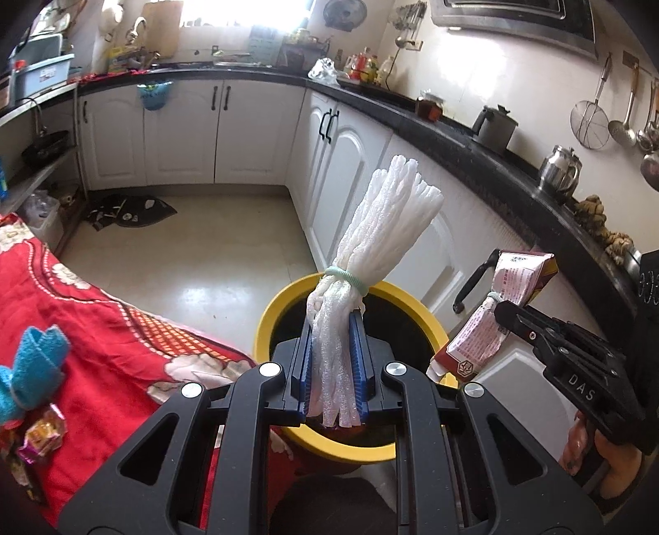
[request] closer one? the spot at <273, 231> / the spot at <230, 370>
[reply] the spot at <230, 370>
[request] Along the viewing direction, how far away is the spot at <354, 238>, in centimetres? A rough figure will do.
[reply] 13 cm
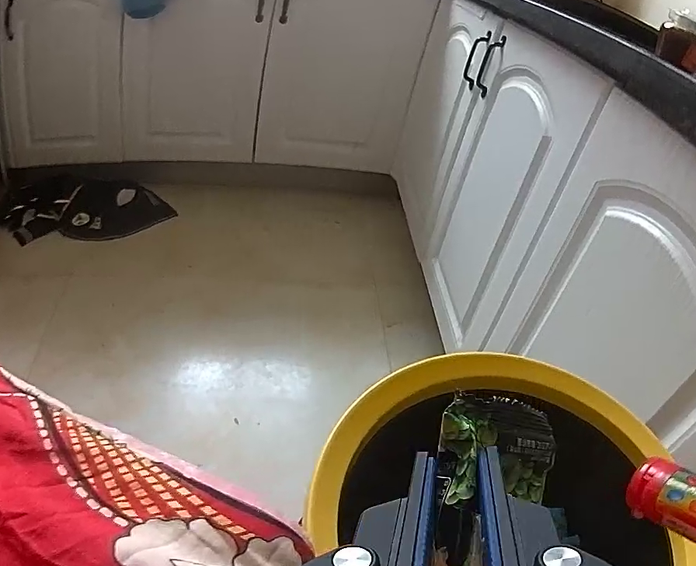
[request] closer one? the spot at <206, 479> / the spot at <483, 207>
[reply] the spot at <206, 479>
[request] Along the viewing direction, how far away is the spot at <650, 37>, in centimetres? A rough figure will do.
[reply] 66 cm
